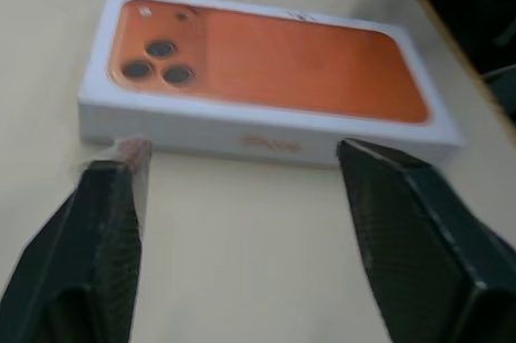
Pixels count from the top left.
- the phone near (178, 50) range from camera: 207 mm
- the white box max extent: 173 mm
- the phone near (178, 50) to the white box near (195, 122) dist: 41 mm
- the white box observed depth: 187 mm
